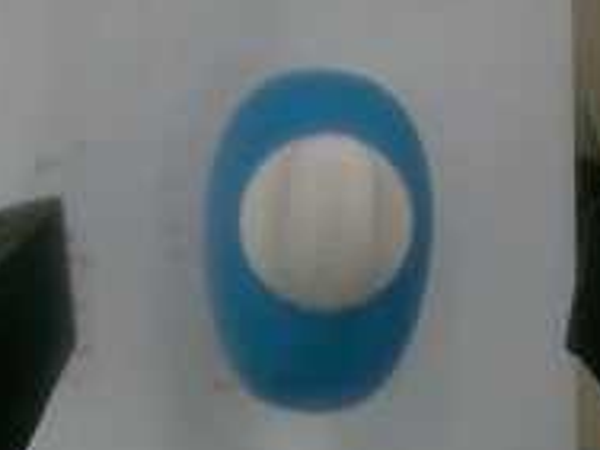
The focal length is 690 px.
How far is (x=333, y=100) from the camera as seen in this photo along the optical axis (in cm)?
15.2

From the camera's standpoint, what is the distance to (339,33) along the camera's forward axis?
313 millimetres

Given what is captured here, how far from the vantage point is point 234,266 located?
0.149 m

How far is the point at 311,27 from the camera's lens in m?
0.313

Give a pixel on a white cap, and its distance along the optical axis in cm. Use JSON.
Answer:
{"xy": [327, 221], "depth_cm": 12.5}

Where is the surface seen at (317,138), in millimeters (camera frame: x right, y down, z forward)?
(3, -16, 127)

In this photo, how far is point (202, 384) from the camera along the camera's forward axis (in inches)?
12.49

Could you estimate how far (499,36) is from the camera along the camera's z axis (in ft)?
1.037

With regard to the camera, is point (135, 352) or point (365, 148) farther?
point (135, 352)

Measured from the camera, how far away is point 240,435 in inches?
12.53

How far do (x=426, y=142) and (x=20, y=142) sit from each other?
0.609 ft

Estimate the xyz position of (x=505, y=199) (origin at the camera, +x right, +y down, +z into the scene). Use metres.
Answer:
(0.092, -0.012, 0.319)

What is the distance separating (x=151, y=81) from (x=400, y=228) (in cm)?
21.2

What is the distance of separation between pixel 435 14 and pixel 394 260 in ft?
0.704

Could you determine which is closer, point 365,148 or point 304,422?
point 365,148

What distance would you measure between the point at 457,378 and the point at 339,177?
0.221m

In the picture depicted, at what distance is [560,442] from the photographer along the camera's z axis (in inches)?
12.77
